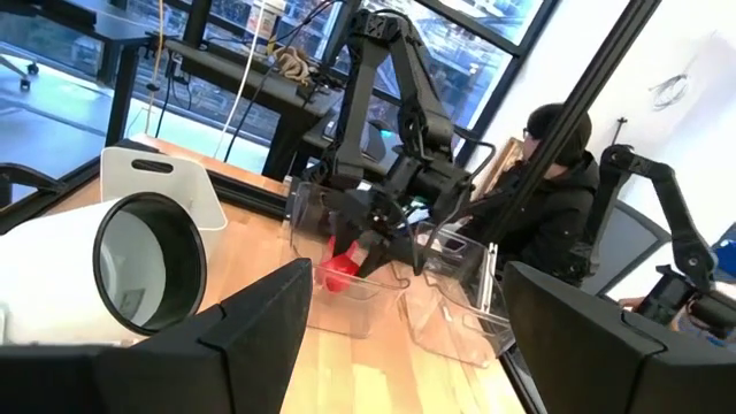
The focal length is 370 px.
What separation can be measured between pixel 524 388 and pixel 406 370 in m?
0.217

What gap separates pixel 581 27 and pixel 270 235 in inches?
133.24

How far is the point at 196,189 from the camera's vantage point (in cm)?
60.3

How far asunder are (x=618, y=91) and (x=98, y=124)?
3.936 meters

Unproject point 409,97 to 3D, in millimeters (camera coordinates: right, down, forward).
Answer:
(57, -169, 553)

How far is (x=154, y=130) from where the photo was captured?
8.063ft

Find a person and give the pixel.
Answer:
(552, 197)

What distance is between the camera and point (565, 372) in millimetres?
77

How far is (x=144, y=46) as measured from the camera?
185.1cm

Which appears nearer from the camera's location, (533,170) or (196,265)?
(196,265)

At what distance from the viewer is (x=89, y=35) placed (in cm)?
152.5

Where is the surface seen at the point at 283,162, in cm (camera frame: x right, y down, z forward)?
(-26.6, -14.6, 112.9)

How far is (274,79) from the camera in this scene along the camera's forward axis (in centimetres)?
114.5

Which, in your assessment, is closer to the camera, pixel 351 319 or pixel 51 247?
pixel 51 247

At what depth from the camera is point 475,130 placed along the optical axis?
3.566 meters

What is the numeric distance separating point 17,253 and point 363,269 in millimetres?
386

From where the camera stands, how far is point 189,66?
3.328 feet

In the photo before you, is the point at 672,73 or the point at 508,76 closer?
the point at 672,73
